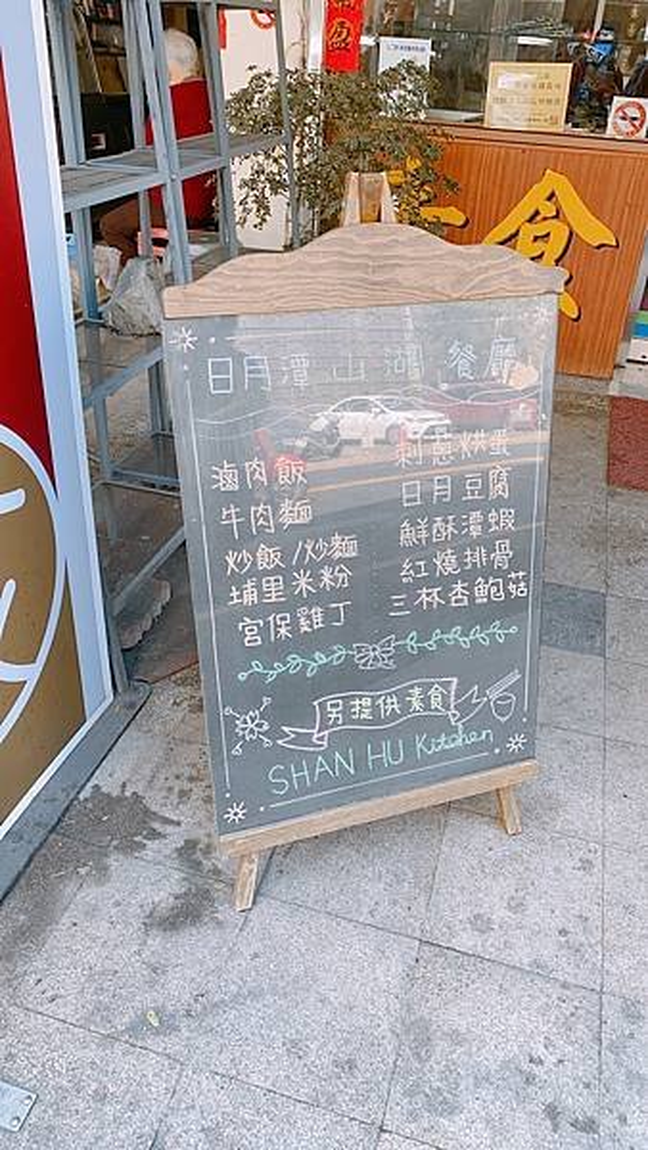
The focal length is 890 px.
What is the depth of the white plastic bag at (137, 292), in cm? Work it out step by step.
Endpoints: (137, 256), (137, 337)
Actual span: about 24.7 cm
Span in pixels = 337 - 256 = 81 px
Distance from the camera = focal length * actual span / span in pixels = 890 * 24.7 / 81 = 271.4 cm
